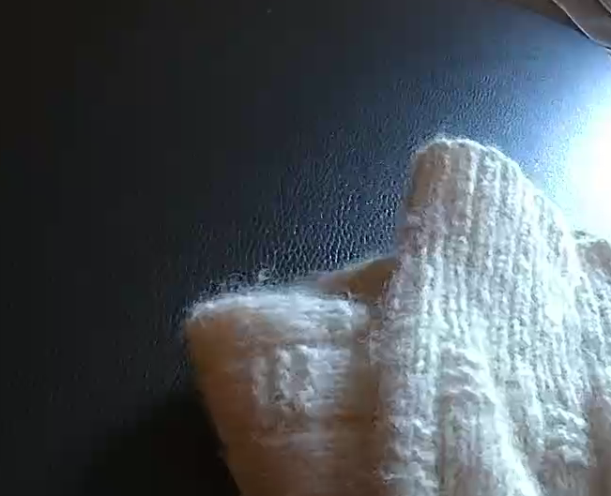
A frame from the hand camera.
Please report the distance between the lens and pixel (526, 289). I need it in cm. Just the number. 13.1
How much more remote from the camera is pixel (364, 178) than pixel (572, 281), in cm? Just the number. 7.5
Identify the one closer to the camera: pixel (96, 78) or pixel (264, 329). pixel (264, 329)
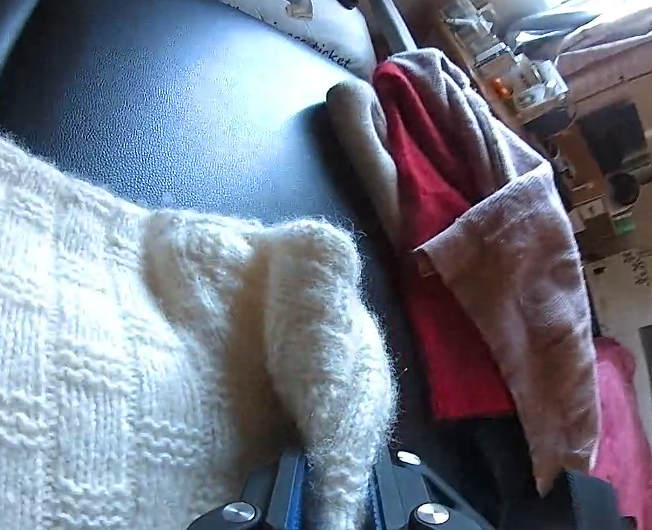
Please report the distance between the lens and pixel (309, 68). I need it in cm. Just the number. 40.7
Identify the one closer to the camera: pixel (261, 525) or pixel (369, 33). pixel (261, 525)
